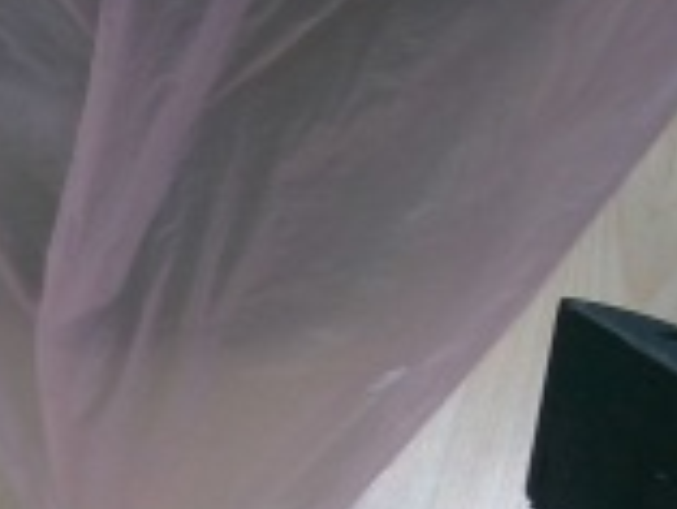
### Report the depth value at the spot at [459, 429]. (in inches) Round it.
approx. 10 in

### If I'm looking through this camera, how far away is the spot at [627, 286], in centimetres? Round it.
approx. 29 cm

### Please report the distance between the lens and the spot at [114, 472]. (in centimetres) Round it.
approx. 15 cm

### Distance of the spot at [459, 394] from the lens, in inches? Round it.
approx. 10 in

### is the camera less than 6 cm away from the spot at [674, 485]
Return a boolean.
false

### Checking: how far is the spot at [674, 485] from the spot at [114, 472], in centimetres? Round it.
approx. 9 cm

